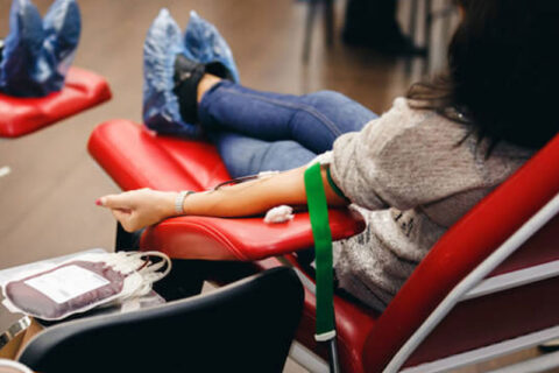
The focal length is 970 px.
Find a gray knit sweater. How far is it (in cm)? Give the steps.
Pixel: (408, 194)
Endpoints: (340, 284), (459, 124)
Span in the image = sqrt((459 - 340)^2 + (284 - 124)^2) = 199 px
Actual span ≈ 30.6 cm
Depth = focal length * actual span / span in the image = 970 * 30.6 / 199 = 149.2 cm
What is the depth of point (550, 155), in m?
1.336
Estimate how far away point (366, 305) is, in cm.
174.1
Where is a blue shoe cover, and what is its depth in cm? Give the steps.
Pixel: (162, 77)
Endpoints: (161, 9), (165, 133)
Span in the image = sqrt((165 - 161)^2 + (133 - 9)^2) = 124 px
Actual span ≈ 29.4 cm
Depth = focal length * actual span / span in the image = 970 * 29.4 / 124 = 230.0 cm
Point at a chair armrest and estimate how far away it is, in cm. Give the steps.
Pixel: (241, 234)
Endpoints: (141, 241), (362, 227)
Span in the image = sqrt((362 - 141)^2 + (241 - 227)^2) = 221 px
Actual span ≈ 35.7 cm
Depth = focal length * actual span / span in the image = 970 * 35.7 / 221 = 156.7 cm
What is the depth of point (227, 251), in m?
1.540
